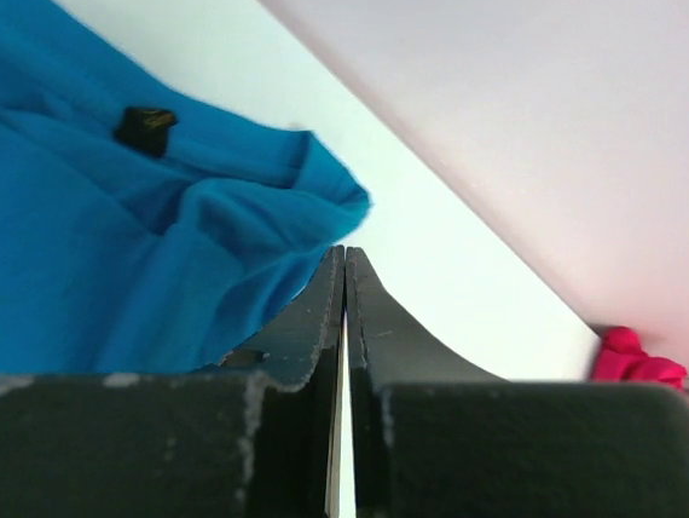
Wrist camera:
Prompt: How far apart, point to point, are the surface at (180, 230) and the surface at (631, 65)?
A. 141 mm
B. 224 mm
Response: B

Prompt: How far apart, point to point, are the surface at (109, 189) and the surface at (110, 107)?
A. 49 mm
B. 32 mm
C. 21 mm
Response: B

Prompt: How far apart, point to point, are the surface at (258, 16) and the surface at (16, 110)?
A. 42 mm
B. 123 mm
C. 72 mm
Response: B

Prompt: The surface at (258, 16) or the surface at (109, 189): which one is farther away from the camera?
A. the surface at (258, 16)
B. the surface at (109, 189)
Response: A

